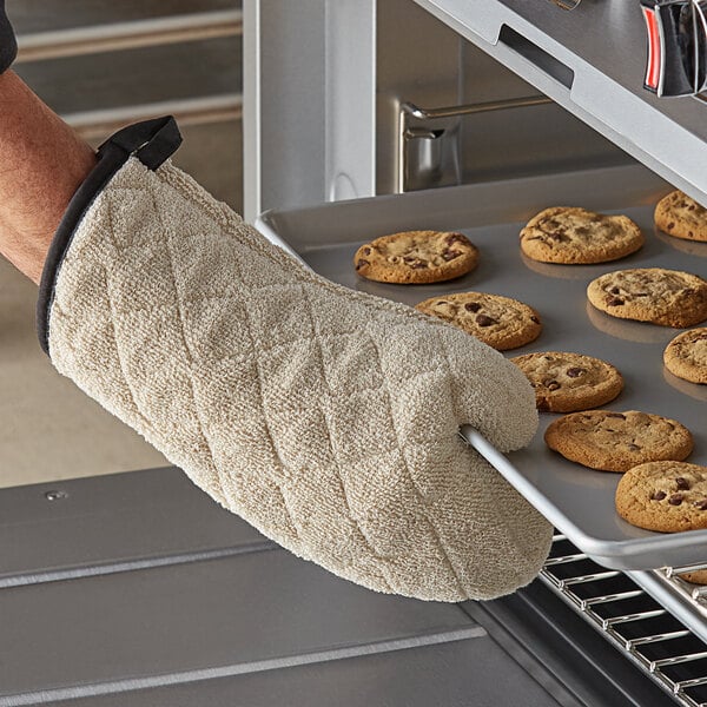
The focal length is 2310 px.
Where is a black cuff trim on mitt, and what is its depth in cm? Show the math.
Location: (107, 165)
Opposite edges: (37, 332), (154, 118)
Span in the image = sqrt((154 - 37)^2 + (332 - 118)^2) = 244 px
Actual span: about 12.8 cm
Depth = focal length * actual span / span in the image = 2310 * 12.8 / 244 = 121.2 cm
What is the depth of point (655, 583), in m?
1.289
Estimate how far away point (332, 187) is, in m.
1.757
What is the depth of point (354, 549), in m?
1.210
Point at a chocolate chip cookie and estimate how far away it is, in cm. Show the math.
Location: (618, 438)
Opposite edges: (544, 437), (692, 441)
Span in the image = sqrt((692 - 544)^2 + (441 - 437)^2) = 148 px
Actual span: about 8.3 cm
Depth = focal length * actual span / span in the image = 2310 * 8.3 / 148 = 129.5 cm
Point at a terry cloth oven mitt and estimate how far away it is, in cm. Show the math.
Location: (289, 383)
Opposite edges: (66, 217), (536, 570)
Span in the image = sqrt((536 - 66)^2 + (570 - 217)^2) = 588 px
Actual span: about 30.4 cm
Depth = focal length * actual span / span in the image = 2310 * 30.4 / 588 = 119.4 cm
